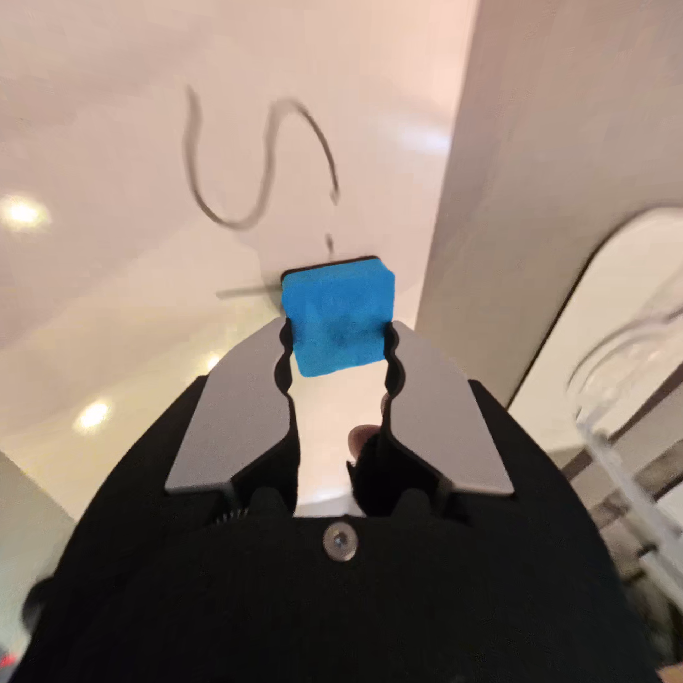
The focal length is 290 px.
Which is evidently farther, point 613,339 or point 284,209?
point 613,339

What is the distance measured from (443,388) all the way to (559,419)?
25.7 centimetres

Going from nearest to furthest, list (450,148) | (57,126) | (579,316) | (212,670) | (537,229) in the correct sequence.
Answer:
(212,670), (57,126), (450,148), (537,229), (579,316)

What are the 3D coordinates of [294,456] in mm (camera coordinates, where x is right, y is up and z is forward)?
(-12, -31, 76)

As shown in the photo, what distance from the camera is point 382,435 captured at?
0.08m

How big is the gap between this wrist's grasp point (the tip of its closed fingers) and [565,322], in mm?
162

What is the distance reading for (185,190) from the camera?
0.11 metres

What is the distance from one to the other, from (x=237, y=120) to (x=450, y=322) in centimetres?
14.4

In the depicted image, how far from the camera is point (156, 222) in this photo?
112 mm

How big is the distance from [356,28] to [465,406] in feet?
0.41

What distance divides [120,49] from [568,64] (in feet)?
0.52

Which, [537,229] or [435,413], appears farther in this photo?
[537,229]

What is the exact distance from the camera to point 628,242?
0.17 metres

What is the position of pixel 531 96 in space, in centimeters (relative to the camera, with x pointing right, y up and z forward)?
(7.7, 10.0, 11.7)

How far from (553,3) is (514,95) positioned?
0.03 meters

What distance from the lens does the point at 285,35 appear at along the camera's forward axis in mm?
91

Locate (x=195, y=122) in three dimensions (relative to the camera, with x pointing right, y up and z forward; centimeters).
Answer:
(-5.0, 7.5, 9.8)

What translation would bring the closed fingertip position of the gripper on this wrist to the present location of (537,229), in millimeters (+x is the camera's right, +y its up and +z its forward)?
(106, 52, 9)

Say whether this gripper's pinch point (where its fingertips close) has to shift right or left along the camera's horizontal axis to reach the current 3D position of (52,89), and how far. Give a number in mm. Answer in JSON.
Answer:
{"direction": "left", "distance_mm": 86}

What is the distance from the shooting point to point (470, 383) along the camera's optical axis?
0.299 ft

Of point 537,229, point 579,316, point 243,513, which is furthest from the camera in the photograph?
point 579,316

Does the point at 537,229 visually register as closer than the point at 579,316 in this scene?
Yes

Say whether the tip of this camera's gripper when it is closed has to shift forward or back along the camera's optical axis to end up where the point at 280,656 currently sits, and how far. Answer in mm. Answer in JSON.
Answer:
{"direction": "back", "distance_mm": 106}

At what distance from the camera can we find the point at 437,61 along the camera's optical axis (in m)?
0.10

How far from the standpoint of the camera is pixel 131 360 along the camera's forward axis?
14.1 centimetres

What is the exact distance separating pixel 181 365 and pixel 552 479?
0.16 metres

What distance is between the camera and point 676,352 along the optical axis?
0.24 m
